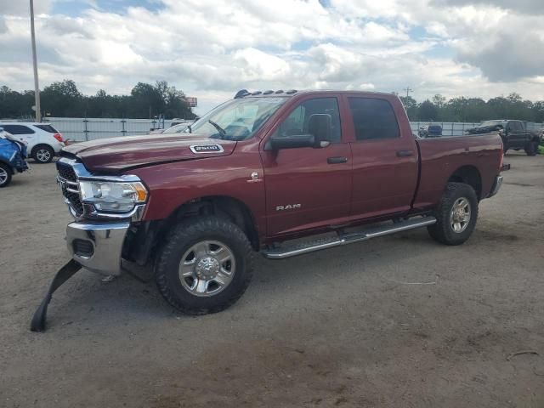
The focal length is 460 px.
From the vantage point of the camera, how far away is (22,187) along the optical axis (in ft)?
38.1

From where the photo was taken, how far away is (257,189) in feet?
13.9

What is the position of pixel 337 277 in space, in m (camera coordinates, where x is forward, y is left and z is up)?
(5.07, -0.72, -0.80)

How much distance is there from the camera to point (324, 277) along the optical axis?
199 inches

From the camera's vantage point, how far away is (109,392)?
2.95 m

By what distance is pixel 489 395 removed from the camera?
9.53 ft

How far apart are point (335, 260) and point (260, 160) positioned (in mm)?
1978

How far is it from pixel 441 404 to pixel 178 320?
221 cm

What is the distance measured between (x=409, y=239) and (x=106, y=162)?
4.48 m

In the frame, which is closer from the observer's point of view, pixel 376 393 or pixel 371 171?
pixel 376 393

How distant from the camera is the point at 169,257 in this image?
383 centimetres

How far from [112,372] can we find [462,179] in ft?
17.1

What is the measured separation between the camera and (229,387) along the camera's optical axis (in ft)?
9.87

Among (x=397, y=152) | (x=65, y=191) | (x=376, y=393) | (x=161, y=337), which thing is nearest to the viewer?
(x=376, y=393)

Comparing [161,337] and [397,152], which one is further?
[397,152]

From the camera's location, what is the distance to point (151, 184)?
3691mm

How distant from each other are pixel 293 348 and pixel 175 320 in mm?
1110

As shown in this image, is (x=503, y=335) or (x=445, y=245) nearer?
(x=503, y=335)

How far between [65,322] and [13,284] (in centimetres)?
122

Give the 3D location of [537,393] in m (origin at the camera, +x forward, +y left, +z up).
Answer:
(2.94, -1.69, -1.20)

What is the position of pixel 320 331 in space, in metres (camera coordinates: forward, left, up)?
(3.78, -0.39, -1.04)

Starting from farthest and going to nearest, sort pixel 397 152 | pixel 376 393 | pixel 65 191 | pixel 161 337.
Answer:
1. pixel 397 152
2. pixel 65 191
3. pixel 161 337
4. pixel 376 393

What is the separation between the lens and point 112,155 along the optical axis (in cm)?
375
